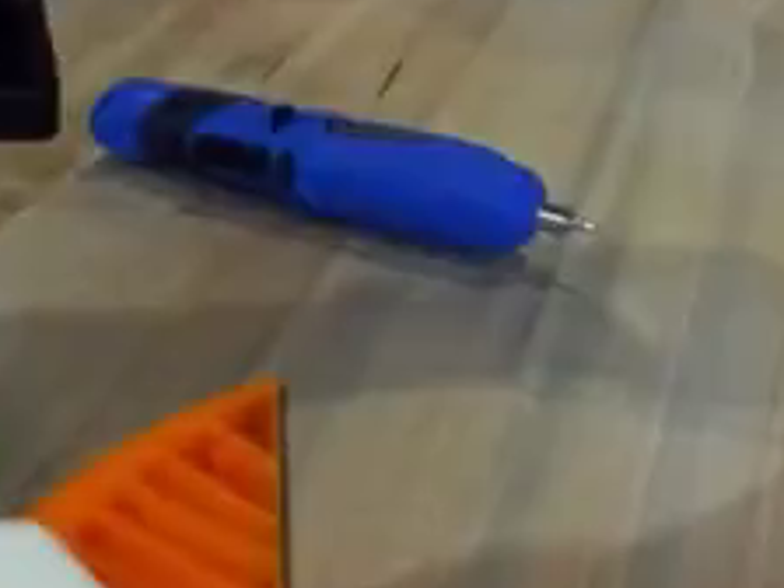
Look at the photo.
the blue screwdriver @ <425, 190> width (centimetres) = 4.2
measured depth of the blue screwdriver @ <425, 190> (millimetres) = 518
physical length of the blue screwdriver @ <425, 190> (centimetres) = 22.7
